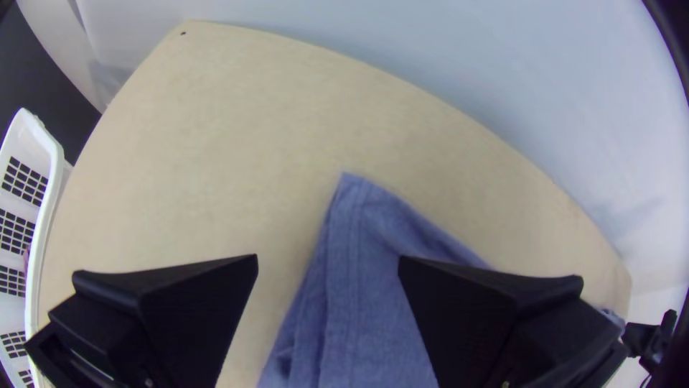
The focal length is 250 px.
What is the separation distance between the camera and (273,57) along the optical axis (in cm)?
20.8

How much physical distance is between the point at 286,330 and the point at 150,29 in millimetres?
437

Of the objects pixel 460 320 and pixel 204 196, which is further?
pixel 204 196

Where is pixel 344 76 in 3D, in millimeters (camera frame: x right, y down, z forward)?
(17, -113, 210)

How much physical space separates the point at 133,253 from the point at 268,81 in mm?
185

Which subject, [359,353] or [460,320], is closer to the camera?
[460,320]

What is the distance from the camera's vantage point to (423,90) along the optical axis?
8.68 inches

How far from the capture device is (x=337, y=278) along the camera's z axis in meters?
0.161

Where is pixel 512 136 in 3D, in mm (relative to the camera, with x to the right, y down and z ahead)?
(233, -79, 240)

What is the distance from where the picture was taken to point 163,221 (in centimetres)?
15.8

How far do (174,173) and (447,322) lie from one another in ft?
0.653

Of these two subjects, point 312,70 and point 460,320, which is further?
point 312,70

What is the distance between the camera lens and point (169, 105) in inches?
7.21

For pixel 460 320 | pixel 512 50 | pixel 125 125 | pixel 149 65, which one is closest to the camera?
pixel 460 320

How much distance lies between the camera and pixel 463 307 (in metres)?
0.060

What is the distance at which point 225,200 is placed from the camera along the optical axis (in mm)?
169

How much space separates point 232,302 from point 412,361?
146mm

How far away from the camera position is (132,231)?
152mm

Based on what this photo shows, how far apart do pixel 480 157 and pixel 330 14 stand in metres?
0.203

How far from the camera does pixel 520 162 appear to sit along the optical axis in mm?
217

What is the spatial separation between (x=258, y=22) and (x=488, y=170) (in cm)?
29.0

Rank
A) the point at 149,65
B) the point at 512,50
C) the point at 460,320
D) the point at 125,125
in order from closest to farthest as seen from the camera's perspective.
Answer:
the point at 460,320
the point at 512,50
the point at 125,125
the point at 149,65

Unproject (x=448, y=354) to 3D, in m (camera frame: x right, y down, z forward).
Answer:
(0.041, 0.052, 0.064)
